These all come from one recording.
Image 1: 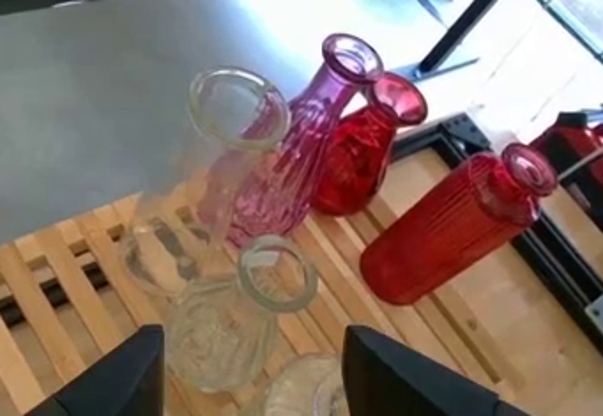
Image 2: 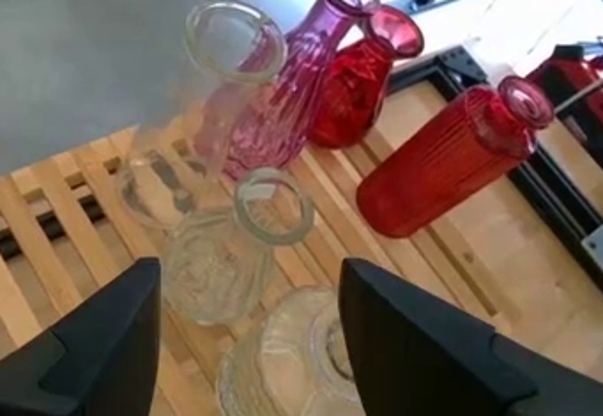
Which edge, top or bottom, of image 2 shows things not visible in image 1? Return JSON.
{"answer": "bottom"}
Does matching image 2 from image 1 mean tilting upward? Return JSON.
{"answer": "no"}
